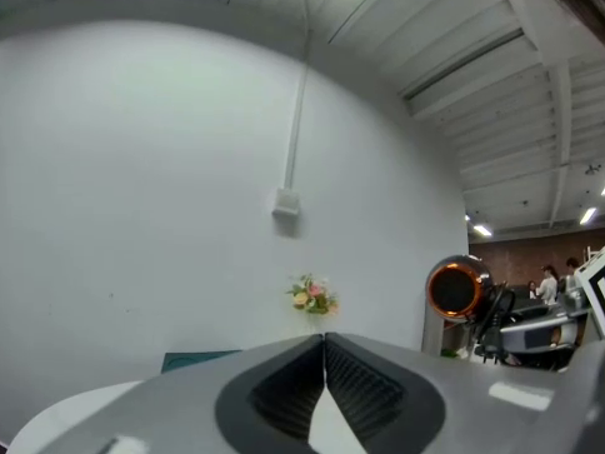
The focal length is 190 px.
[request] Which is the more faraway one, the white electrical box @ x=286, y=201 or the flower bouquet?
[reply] The white electrical box.
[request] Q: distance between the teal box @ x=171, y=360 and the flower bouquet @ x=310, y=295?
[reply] 42.5 cm.
